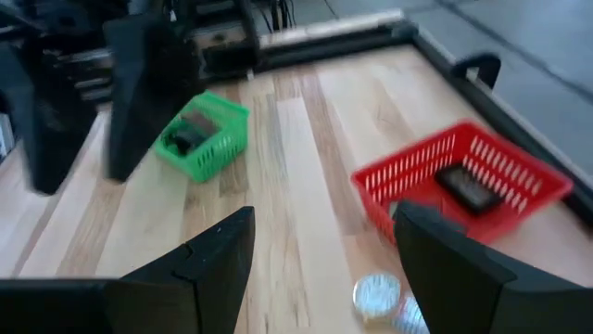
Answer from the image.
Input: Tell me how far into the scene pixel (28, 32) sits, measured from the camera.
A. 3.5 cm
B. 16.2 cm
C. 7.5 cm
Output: B. 16.2 cm
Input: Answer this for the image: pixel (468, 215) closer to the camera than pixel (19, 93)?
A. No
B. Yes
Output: A. No
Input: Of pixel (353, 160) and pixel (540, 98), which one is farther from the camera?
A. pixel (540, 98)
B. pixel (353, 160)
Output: A. pixel (540, 98)
